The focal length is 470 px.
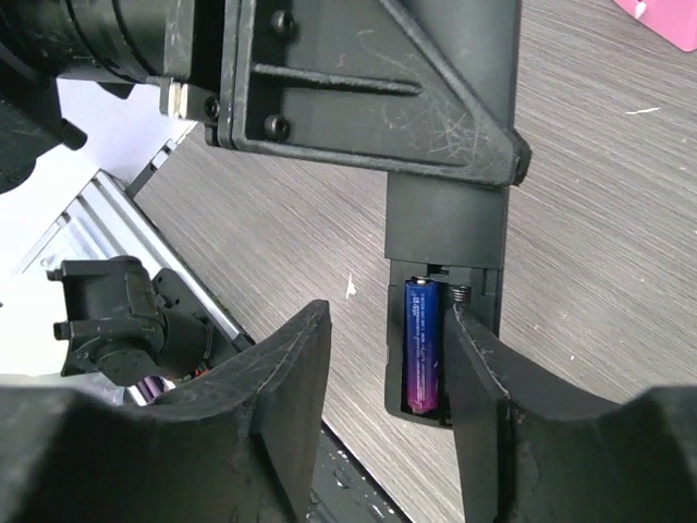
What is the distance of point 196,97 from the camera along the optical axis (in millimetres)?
139

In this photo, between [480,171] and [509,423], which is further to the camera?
[480,171]

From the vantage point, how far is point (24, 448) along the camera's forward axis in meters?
0.034

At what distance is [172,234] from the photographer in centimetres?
56.1

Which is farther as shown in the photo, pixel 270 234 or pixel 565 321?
pixel 270 234

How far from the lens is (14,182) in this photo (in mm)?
215

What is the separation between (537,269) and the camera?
0.366m

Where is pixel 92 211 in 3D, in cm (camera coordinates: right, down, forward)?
(-32.5, -6.3, 63.3)

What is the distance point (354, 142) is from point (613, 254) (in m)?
0.287

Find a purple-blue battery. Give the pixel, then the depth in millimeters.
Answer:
[422, 344], 150 millimeters

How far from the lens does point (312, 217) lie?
0.481 metres

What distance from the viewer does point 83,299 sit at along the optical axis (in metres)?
0.366

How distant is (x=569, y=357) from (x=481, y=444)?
28.7cm

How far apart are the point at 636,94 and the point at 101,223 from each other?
60.8 centimetres

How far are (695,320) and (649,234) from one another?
7.1 centimetres

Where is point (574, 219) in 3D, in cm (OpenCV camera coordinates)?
(18.3, -3.4, 36.5)

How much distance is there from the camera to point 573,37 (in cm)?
41.7

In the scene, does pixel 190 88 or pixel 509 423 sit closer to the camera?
pixel 509 423
